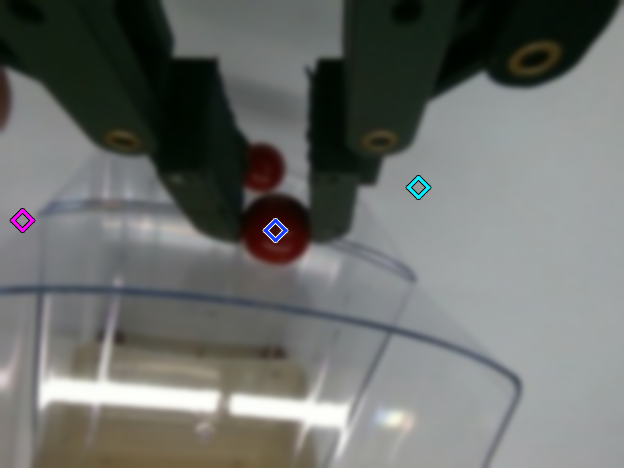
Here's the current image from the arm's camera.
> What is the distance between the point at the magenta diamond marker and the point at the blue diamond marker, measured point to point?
15.3 cm or so.
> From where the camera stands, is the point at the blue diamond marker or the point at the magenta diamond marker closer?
The point at the blue diamond marker is in front.
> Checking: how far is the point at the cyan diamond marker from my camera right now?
Its depth is about 20.4 cm.
